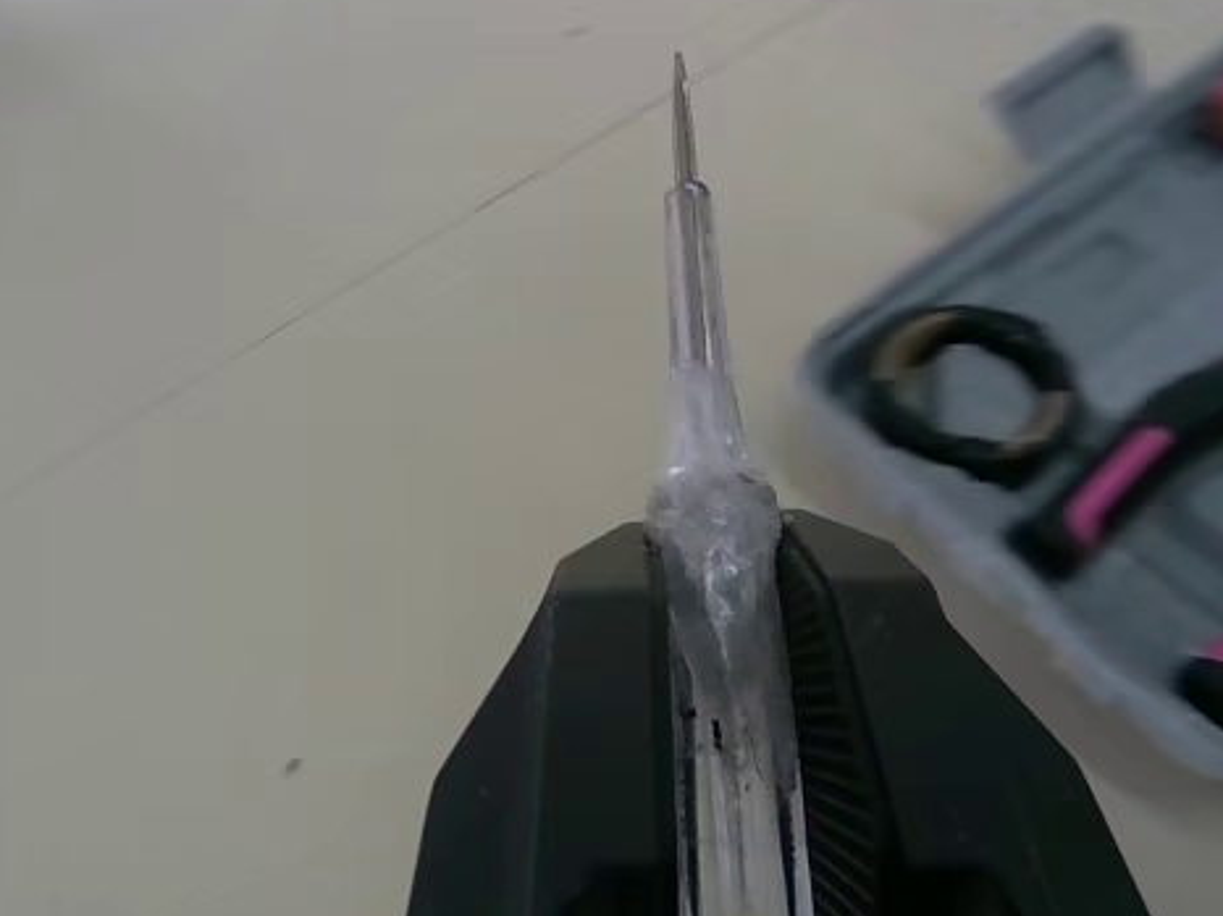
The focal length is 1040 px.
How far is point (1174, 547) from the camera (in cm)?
18.8
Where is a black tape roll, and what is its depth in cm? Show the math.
Position in the image: (1006, 334)
Endpoints: (873, 349), (1072, 425)
Apparent size = sqrt((1072 - 873)**2 + (425 - 349)**2) = 213 px
Actual size ~ 4.3 cm
Distance = focal length * actual size / apparent size = 1040 * 4.3 / 213 = 21.0 cm
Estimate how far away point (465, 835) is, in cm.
6.3
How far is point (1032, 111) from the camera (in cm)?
23.9
